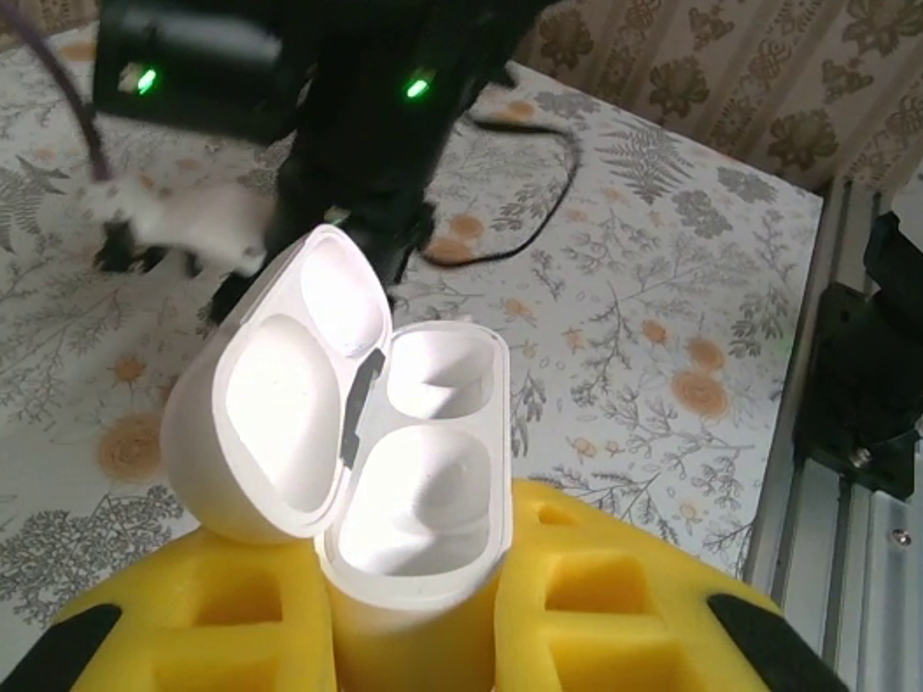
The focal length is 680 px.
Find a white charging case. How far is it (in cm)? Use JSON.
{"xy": [321, 424], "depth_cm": 8.2}
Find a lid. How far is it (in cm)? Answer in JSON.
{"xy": [228, 451], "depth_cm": 6.1}
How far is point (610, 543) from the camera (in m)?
0.071
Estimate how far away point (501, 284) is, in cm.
51.0
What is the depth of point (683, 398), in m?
0.460
